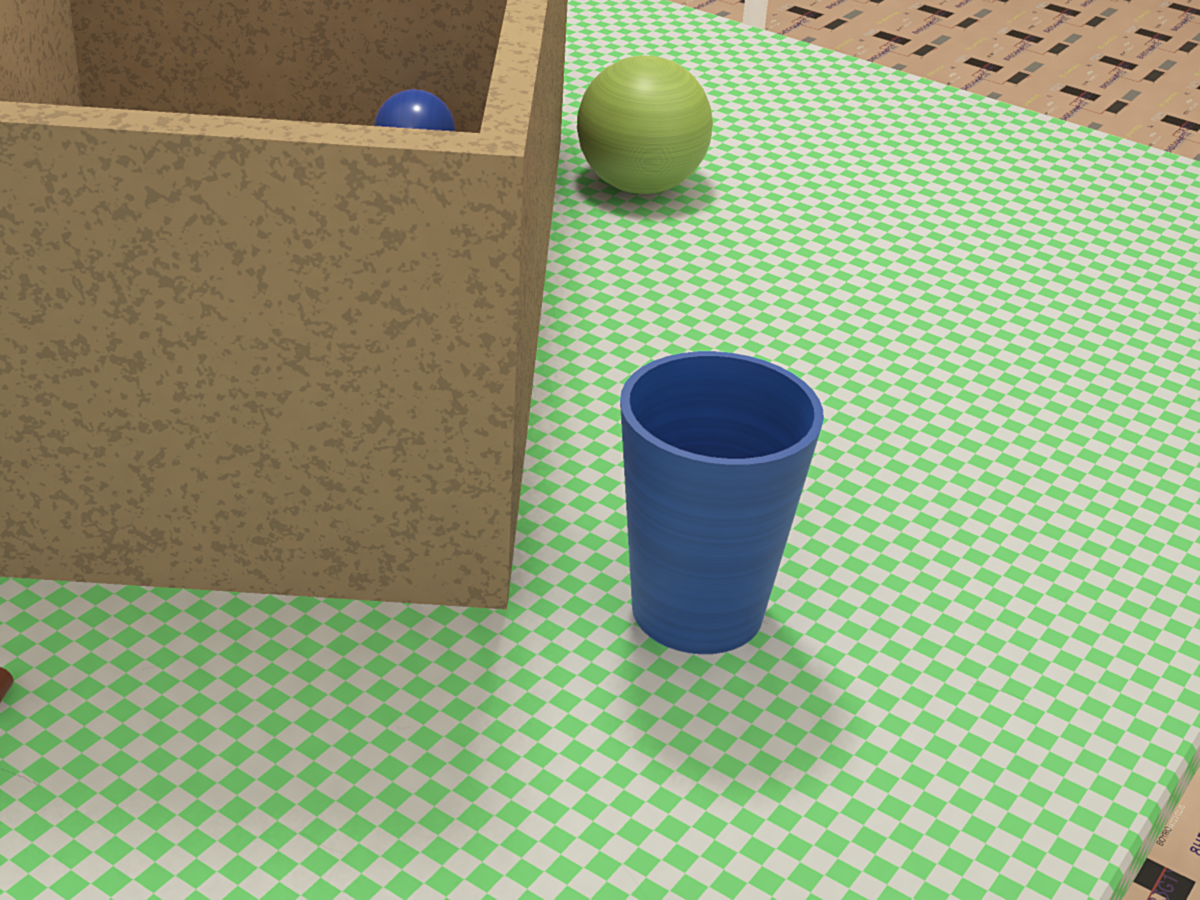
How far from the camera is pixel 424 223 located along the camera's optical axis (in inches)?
19.93

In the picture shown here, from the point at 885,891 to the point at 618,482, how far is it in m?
0.209

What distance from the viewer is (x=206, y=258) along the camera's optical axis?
0.515 m

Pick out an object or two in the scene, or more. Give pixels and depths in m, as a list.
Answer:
- ball [644,124]: 0.810 m

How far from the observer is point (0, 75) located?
76.3 centimetres

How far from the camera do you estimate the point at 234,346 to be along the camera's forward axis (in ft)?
1.748

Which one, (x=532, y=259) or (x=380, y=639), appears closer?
(x=380, y=639)

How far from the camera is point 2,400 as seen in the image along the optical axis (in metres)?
0.547

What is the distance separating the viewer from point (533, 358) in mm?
694

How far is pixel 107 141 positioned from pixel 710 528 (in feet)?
0.702

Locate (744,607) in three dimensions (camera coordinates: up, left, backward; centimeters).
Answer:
(-5.2, -4.8, -56.7)

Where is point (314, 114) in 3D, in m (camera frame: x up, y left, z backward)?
(0.172, 0.147, -0.883)

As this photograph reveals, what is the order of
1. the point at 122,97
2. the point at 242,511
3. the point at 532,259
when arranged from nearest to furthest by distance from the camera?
the point at 242,511, the point at 532,259, the point at 122,97

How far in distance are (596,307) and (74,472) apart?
271 millimetres

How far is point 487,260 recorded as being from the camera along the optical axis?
51.3cm

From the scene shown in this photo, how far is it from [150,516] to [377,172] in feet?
0.501

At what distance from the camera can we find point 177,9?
0.853 metres

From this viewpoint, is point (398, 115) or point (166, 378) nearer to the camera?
point (166, 378)
